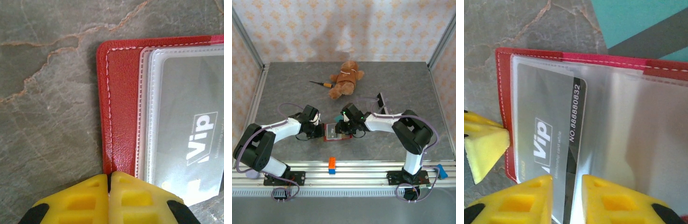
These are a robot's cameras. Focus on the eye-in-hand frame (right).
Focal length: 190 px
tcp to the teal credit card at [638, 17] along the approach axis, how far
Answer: 1.4 cm
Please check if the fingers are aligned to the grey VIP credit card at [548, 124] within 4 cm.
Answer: yes
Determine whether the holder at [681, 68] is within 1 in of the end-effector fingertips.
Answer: no
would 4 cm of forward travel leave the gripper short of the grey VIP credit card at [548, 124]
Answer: no
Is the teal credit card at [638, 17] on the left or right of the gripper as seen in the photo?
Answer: right
